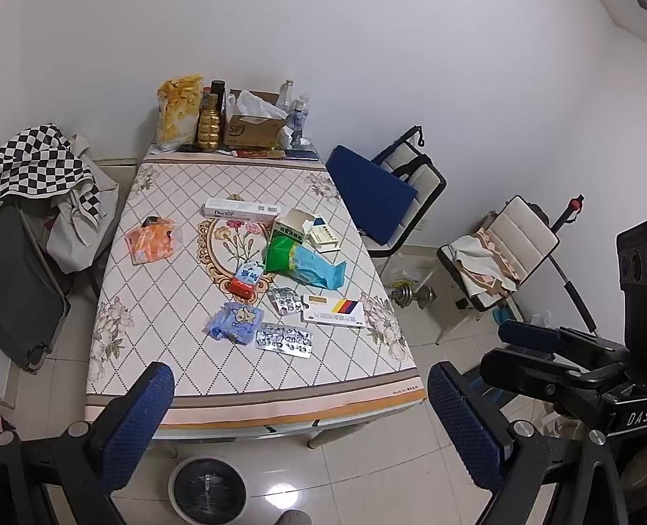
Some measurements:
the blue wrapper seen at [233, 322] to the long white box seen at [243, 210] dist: 34 centimeters
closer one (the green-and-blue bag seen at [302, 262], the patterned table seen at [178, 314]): the patterned table
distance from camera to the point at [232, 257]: 70 centimeters
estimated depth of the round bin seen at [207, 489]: 78 centimeters
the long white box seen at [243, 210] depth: 78 centimeters
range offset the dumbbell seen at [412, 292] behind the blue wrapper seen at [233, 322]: 126 centimeters
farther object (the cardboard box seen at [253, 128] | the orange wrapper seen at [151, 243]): the cardboard box
